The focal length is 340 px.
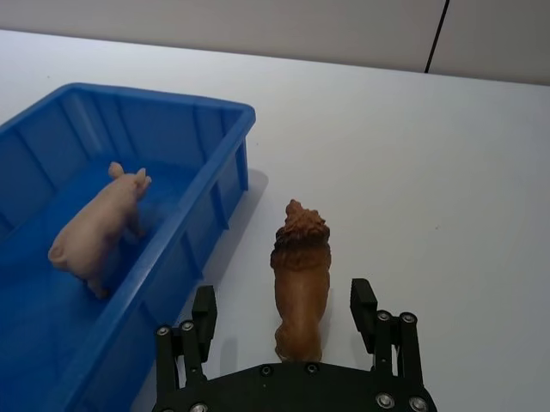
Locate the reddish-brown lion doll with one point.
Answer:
(301, 270)

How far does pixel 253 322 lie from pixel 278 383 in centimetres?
11.2

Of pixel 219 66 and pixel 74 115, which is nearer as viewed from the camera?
pixel 74 115

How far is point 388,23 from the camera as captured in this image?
0.44m

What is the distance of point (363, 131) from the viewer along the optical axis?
365 millimetres

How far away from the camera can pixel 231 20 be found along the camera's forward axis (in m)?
0.49

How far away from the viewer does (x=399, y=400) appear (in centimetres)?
10.1

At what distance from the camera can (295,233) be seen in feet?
0.59

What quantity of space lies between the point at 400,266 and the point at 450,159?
0.487 ft

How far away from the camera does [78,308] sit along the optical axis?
220 mm

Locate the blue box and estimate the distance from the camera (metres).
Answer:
(215,189), 0.226 metres

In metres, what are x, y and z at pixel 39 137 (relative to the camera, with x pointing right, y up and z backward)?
(-0.189, 0.056, -0.272)

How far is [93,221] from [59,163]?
0.399 feet

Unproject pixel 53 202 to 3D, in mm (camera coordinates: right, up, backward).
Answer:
(-189, 3, -288)

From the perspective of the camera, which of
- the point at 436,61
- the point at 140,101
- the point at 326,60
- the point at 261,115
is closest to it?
the point at 140,101

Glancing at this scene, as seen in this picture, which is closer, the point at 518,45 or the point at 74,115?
the point at 74,115

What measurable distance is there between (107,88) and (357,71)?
1.051 ft

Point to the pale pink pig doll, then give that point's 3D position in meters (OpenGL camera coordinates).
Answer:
(99, 227), at (-0.108, -0.013, -0.209)

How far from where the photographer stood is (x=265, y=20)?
18.78 inches

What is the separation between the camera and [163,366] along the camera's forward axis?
0.13 m
